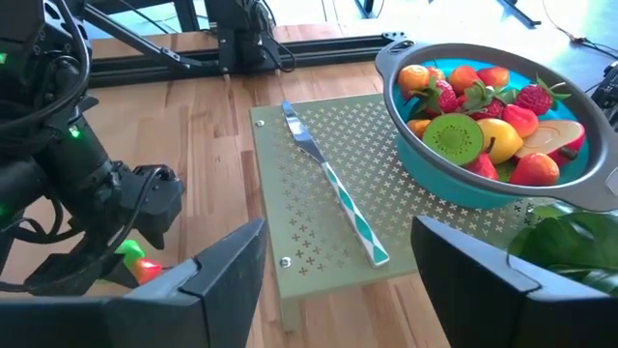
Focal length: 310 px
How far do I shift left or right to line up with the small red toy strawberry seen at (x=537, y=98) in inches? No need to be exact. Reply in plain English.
Measured left/right from the fingertips, the small red toy strawberry seen at (x=537, y=98) sits 8 in to the right.
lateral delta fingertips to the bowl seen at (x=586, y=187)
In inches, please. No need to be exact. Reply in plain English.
Measured sideways from the fingers, the position of the bowl seen at (x=586, y=187) is 8 in to the right.
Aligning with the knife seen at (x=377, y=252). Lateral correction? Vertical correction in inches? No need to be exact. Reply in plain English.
To line the gripper up with the knife seen at (x=377, y=252), it should move 2 in to the right and 4 in down.
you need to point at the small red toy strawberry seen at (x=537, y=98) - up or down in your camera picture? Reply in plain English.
In the camera picture, the vertical way to aim at the small red toy strawberry seen at (x=537, y=98) is up.
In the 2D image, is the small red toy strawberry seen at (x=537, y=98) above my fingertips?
Yes.
